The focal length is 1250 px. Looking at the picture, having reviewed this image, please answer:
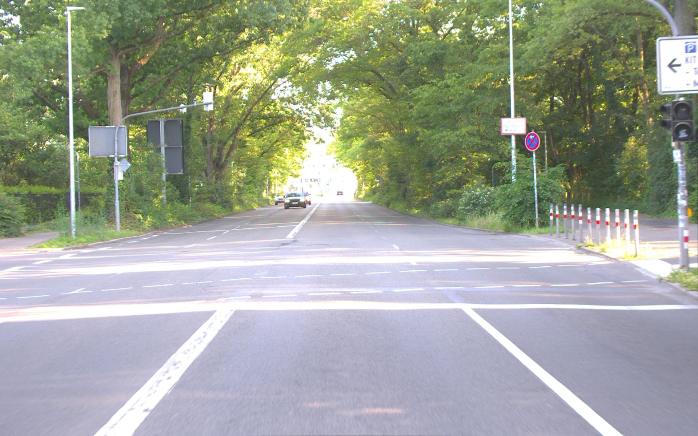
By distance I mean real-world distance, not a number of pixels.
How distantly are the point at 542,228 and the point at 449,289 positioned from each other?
21914mm

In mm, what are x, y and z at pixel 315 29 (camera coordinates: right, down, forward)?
(-1761, -10123, 69054)

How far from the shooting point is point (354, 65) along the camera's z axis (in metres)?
71.4

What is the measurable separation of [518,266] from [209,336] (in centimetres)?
1227

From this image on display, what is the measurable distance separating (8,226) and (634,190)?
29.1 metres

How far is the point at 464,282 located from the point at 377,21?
46520 millimetres

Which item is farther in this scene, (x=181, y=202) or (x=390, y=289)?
(x=181, y=202)

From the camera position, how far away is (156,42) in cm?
5359

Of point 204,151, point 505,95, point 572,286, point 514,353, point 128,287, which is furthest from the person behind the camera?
point 204,151

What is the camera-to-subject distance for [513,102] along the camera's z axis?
56.3 m

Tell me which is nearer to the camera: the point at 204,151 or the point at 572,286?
the point at 572,286

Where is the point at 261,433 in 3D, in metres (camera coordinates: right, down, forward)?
(-0.54, 1.38, 7.87)

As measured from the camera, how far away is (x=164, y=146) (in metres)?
64.4

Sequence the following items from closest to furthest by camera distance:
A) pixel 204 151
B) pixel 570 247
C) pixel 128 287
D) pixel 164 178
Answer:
1. pixel 128 287
2. pixel 570 247
3. pixel 164 178
4. pixel 204 151

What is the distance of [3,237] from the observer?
44947 millimetres

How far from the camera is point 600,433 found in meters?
7.89

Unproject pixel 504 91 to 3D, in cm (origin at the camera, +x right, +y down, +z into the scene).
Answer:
(727, -563, 5749)

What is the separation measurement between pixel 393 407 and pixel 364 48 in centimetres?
5991

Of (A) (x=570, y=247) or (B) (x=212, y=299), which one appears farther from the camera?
(A) (x=570, y=247)

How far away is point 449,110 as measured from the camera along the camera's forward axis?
56369mm

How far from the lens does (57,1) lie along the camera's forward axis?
66077 millimetres

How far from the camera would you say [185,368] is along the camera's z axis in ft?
34.9

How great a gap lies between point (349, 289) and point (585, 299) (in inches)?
145
